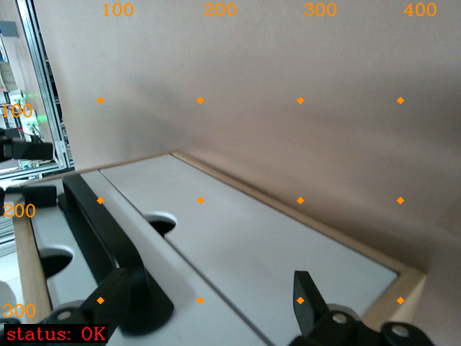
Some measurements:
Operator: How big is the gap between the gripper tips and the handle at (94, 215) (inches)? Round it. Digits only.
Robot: 5
